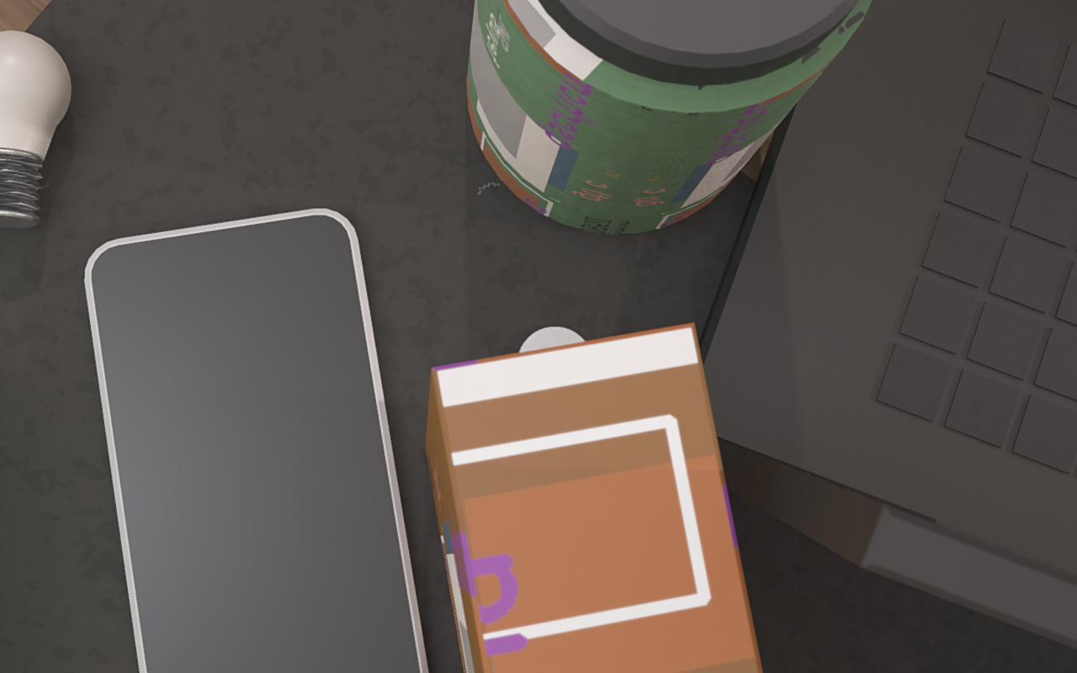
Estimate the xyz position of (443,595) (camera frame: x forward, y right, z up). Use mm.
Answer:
(406, -25, -67)

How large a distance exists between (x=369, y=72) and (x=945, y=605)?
209 mm

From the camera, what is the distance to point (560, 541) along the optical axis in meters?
0.231

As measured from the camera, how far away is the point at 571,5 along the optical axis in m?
0.283

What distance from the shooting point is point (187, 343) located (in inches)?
15.80

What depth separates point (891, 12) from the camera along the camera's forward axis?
424 millimetres

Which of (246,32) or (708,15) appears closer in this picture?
(708,15)

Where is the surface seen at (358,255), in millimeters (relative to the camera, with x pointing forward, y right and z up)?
(409, -47, 21)

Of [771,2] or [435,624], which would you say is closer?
[771,2]

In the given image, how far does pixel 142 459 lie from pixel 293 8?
5.00 inches

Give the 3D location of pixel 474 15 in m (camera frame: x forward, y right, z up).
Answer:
(0.360, -0.015, 0.073)

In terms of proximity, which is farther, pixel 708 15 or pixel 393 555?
pixel 393 555

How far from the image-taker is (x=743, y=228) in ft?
1.361

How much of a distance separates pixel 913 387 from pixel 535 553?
0.671ft

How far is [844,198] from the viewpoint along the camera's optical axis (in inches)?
16.38

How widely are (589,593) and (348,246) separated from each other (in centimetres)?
19.6

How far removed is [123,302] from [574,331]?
0.383ft

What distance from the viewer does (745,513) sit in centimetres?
41.5

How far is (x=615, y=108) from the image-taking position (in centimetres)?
30.8

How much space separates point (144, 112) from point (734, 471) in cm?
20.6

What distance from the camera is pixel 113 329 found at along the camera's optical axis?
0.400 metres
